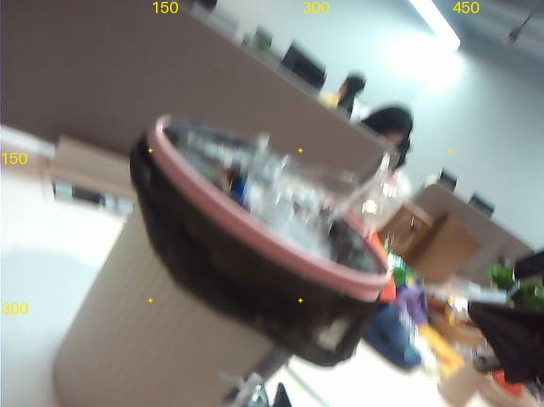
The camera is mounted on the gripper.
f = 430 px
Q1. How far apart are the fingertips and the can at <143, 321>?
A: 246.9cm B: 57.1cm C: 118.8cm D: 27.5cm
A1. D

